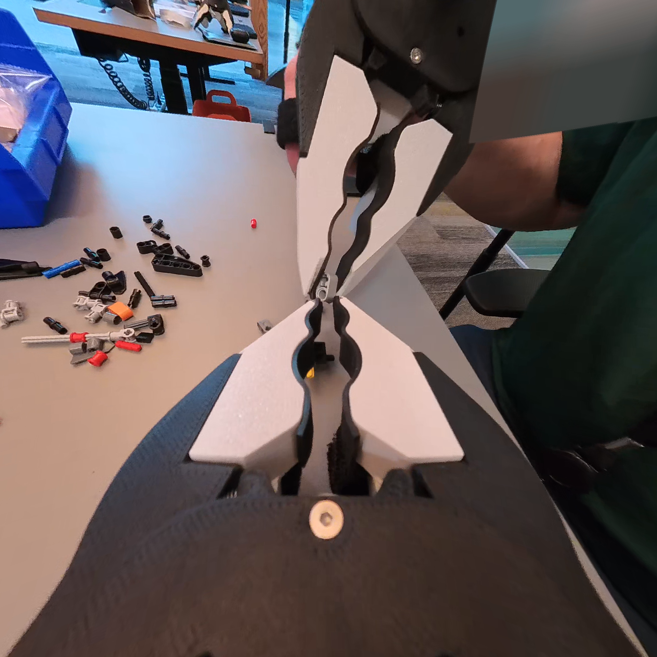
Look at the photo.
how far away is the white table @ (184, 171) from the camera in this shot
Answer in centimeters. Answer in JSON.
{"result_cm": 33.6}

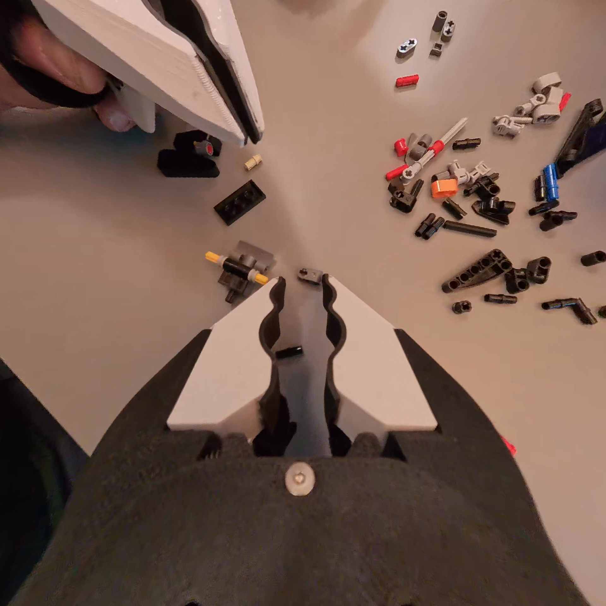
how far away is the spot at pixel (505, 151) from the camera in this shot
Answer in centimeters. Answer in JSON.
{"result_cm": 17.1}

